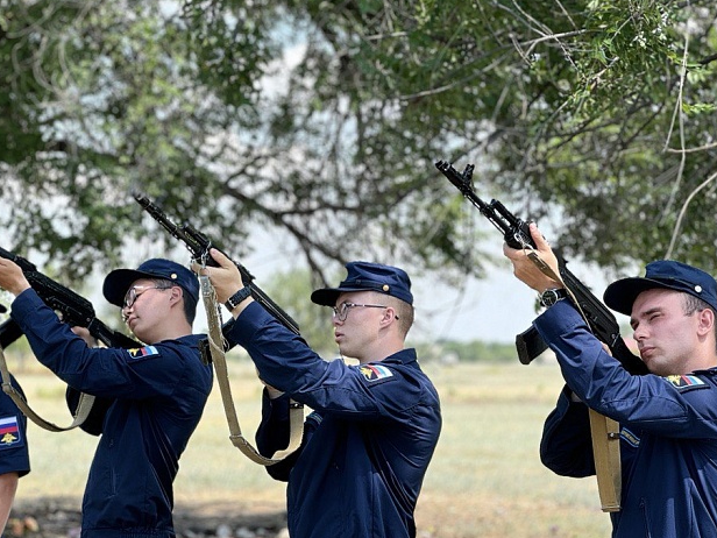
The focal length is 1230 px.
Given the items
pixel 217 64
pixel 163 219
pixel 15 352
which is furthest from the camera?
pixel 15 352

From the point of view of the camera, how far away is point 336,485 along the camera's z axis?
4.32 metres

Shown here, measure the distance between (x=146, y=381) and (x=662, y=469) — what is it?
207 cm

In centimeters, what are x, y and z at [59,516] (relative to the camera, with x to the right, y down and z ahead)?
(-362, 300, 1482)

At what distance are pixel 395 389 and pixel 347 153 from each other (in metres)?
7.01

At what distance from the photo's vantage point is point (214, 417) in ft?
133

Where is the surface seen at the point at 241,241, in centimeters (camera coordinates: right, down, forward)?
(-107, -25, 1128)

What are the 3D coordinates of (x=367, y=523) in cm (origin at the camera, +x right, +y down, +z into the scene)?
(3, 87, 422)

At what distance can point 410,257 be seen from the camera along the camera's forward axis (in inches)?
470

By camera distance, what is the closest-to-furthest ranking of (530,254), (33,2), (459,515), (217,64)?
(530,254)
(217,64)
(33,2)
(459,515)

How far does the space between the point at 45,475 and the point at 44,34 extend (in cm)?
1285

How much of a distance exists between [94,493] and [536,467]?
19971 mm

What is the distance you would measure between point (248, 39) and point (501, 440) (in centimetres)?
2415

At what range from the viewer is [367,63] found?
7.01 meters

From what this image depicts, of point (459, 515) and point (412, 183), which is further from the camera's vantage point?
point (459, 515)

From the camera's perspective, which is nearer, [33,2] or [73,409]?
[73,409]

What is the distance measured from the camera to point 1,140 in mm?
9876

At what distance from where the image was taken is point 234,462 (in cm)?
2433

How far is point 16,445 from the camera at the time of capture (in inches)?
201

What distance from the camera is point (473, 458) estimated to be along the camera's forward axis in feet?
86.1

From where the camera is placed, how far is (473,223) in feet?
34.3

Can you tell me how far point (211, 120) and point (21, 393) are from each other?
594cm

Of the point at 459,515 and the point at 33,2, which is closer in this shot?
the point at 33,2
